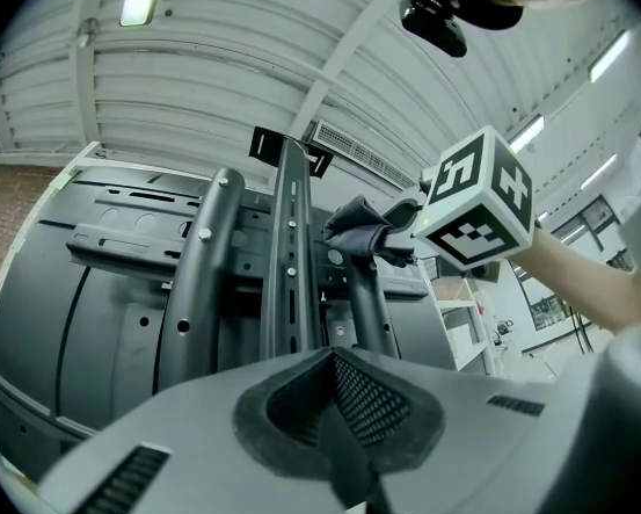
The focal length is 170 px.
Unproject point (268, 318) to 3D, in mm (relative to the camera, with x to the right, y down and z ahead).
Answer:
(-61, 71, 192)

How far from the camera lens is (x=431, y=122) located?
1248 millimetres

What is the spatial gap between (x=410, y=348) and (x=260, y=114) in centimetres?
179.4

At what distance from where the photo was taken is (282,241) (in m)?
0.26

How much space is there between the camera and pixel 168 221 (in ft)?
0.65

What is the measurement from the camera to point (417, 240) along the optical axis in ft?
0.53

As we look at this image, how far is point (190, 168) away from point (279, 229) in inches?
75.73

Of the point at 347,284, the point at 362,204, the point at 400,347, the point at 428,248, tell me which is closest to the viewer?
the point at 428,248

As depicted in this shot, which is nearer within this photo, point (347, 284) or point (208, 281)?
point (208, 281)

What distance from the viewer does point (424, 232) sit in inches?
4.69

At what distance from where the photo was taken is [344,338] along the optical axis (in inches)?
10.76

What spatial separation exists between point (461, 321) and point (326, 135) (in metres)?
2.18

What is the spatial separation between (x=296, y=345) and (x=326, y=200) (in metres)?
1.61

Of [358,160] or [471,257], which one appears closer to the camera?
[471,257]

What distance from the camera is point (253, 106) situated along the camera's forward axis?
1130mm

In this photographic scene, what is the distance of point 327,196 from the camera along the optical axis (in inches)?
63.83

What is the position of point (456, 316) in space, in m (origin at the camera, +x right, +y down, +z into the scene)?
(1.452, 0.632, 1.525)

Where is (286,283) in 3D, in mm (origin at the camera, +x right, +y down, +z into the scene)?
(-45, 35, 228)

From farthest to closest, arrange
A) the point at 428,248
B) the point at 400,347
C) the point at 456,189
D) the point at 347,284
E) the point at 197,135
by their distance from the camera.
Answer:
the point at 197,135 > the point at 400,347 > the point at 347,284 > the point at 428,248 > the point at 456,189

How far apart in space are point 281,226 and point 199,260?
0.476 feet

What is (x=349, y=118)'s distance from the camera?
4.184 feet

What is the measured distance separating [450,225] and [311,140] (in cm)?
139.3

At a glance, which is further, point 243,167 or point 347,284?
point 243,167
